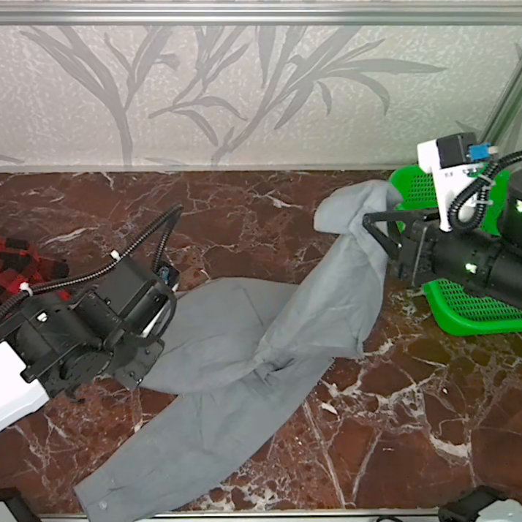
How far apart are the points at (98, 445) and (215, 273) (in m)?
0.385
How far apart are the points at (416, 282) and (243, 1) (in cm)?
65.7
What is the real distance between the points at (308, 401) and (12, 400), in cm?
59.2
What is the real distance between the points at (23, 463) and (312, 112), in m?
0.878
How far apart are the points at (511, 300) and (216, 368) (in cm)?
49.8
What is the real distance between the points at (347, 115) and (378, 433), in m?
0.660
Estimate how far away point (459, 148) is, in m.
0.508
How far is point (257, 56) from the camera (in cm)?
107.4
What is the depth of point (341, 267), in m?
0.674
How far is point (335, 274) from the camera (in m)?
0.680
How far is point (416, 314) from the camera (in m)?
1.010
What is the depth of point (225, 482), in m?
0.825
